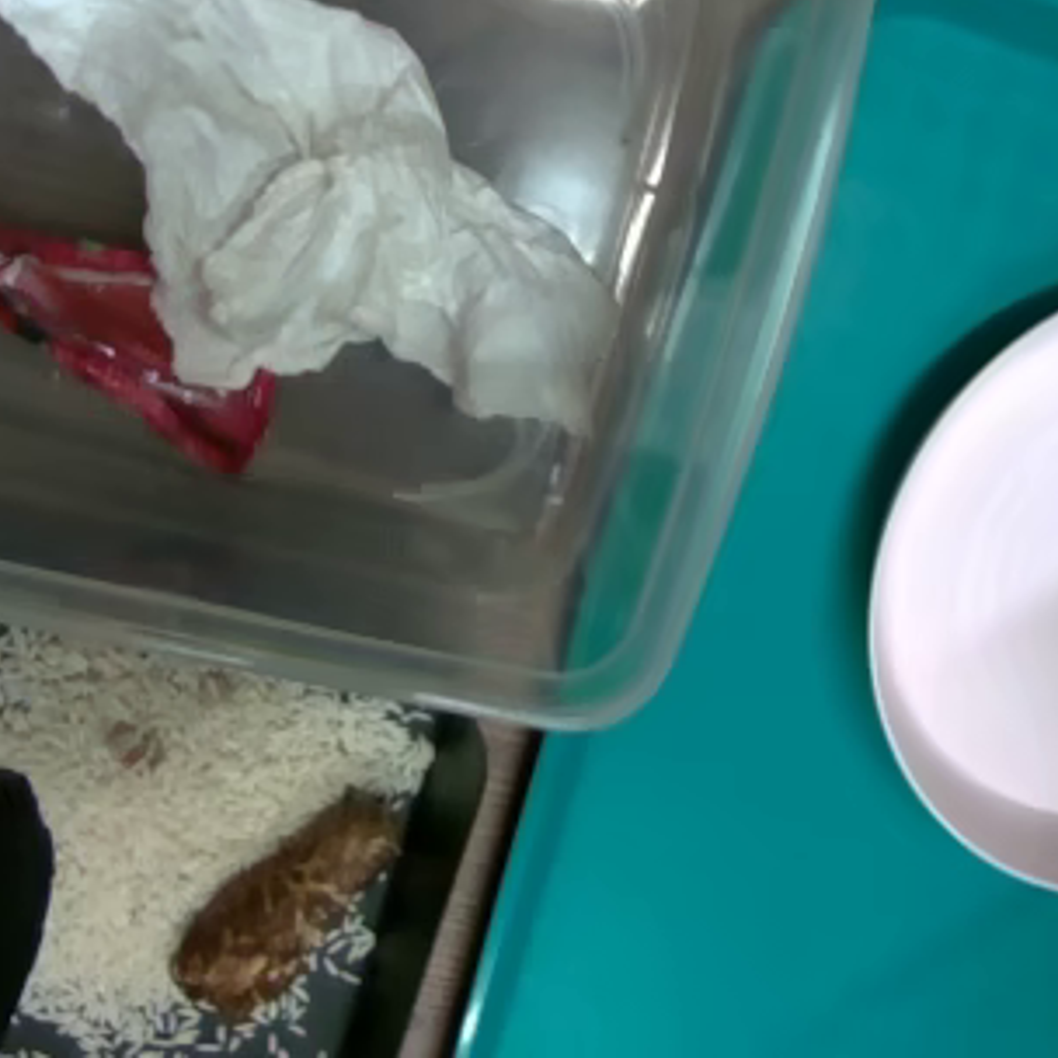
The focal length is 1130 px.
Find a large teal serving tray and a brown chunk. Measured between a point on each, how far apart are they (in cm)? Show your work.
Large teal serving tray: at (746, 913), depth ~ 34.6 cm
Brown chunk: at (276, 906), depth ~ 30.3 cm
Gap in the image plane ~ 13.4 cm
Depth gap = 34.6 - 30.3 = 4.3 cm
Straight-line distance = sqrt(gap in the image plane**2 + depth gap**2) = sqrt(13.4**2 + 4.3**2) = 14.1 cm
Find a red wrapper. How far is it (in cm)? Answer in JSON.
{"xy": [67, 290], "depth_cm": 25.5}
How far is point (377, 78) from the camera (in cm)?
27.0
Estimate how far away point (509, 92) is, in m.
0.298
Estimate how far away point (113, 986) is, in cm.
31.7
